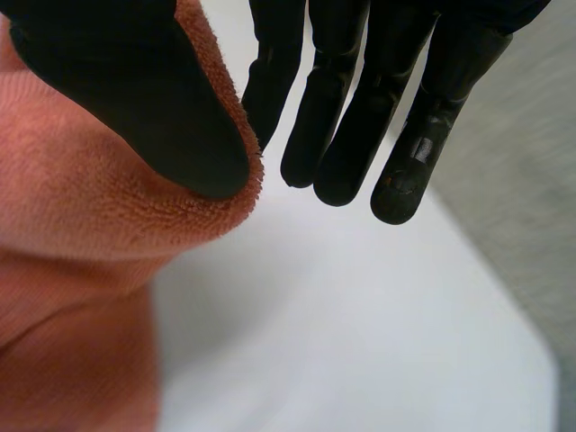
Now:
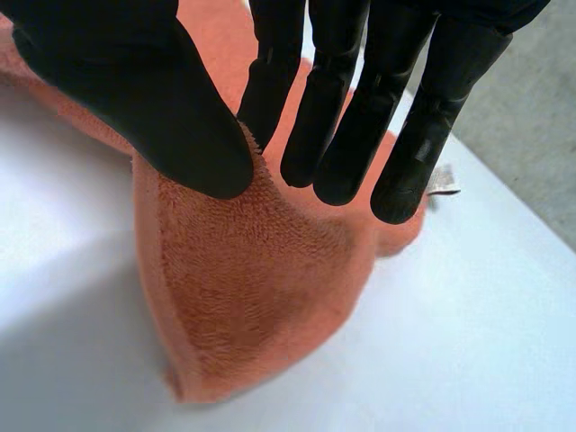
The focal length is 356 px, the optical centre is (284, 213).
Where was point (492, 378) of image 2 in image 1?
[396, 411]
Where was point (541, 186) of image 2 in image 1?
[496, 248]
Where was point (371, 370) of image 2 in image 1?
[298, 395]
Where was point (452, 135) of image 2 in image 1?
[427, 191]
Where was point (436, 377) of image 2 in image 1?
[348, 406]
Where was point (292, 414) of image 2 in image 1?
[234, 419]
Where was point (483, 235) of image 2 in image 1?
[427, 291]
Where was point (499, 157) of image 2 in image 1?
[465, 217]
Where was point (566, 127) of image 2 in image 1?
[521, 202]
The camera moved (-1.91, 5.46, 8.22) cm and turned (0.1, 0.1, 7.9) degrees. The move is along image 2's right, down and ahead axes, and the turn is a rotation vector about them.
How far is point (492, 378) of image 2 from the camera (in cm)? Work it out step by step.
Same point in image 1: (396, 411)
Lens distortion: small
With the camera's turn undone = (396, 411) rotated by (-0.1, -0.1, -7.9) degrees = (422, 394)
Disparity in x = 422 - 492 = -70 px
Pixels from centre = 422 - 284 = 138 px
Depth = (focal length * move right - pixels from centre * move ahead) / disparity = (356 * (-1.91) - 138 * 8.22) / (-70) = (-679.96 - 1134.36) / (-70) = -1814.32 / (-70) = 25.9 cm
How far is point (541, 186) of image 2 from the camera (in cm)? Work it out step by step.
Same point in image 1: (496, 248)
Lens distortion: small
With the camera's turn undone = (496, 248) rotated by (-0.1, -0.1, -7.9) degrees = (498, 219)
Disparity in x = 498 - 541 = -43 px
Pixels from centre = 498 - 284 = 214 px
Depth = (focal length * move right - pixels from centre * move ahead) / disparity = (356 * (-1.91) - 214 * 8.22) / (-43) = (-679.96 - 1759.08) / (-43) = -2439.04 / (-43) = 56.7 cm
